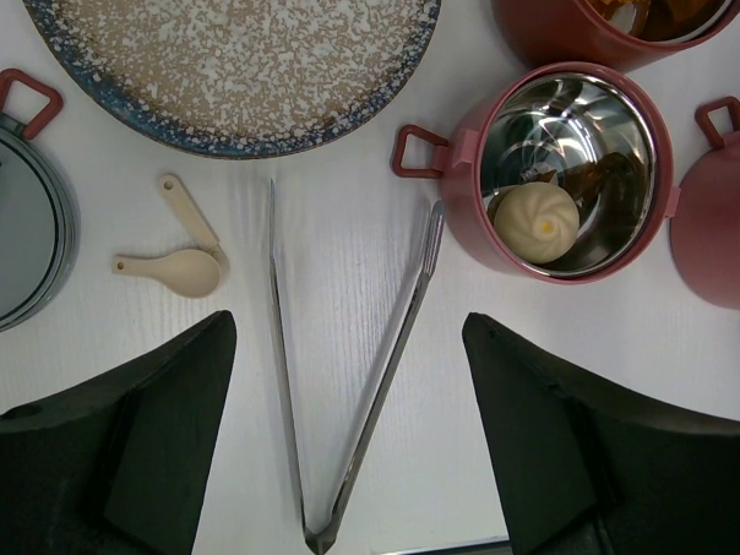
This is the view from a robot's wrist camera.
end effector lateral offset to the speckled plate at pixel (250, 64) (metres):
left 0.07
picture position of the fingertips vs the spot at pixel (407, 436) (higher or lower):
higher
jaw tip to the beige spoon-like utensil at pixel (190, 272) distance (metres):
0.21
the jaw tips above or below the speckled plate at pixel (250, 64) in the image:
below
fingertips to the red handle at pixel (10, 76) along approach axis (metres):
0.20
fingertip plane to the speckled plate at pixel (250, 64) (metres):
0.23
